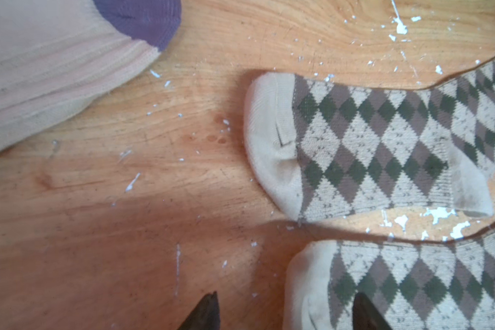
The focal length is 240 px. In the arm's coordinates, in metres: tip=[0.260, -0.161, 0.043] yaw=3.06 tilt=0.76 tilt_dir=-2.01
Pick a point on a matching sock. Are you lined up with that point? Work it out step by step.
Matching sock: at (45, 31)
Where the gripper would land if lowered vertically: (264, 289)
Offset right in the picture ~ -0.106 m
Offset up in the picture ~ 0.111 m
Picture right, in the arm's axes = (cos(yaw), sin(yaw)) = (cos(3.06), sin(3.06)) = (-0.997, 0.082)
Picture up, in the arm's axes = (-sin(yaw), cos(yaw)) = (-0.082, -0.997)
Move = offset right * picture right + offset up * picture up = -0.106 * (-0.997, 0.082) + 0.111 * (-0.082, -0.997) = (0.097, -0.119) m
Goal = tip + move = (0.260, -0.161) + (0.097, -0.119) = (0.357, -0.280) m
Length of the move = sqrt(0.097**2 + (-0.119)**2) = 0.154 m
Lined up (within 0.02 m)? 0.154 >= 0.02, so no
